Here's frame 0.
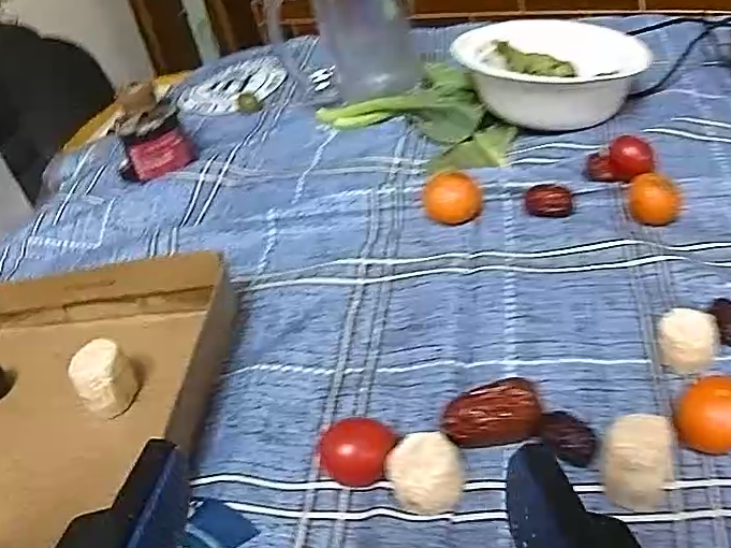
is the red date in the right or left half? right
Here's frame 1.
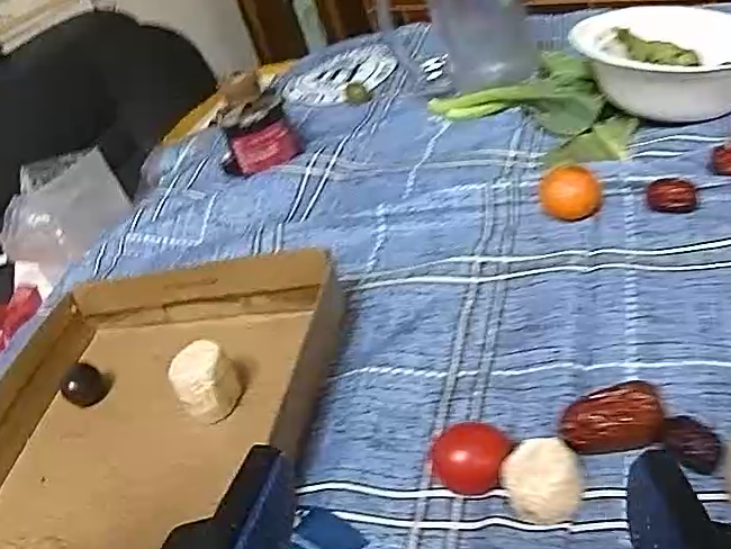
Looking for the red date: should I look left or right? right
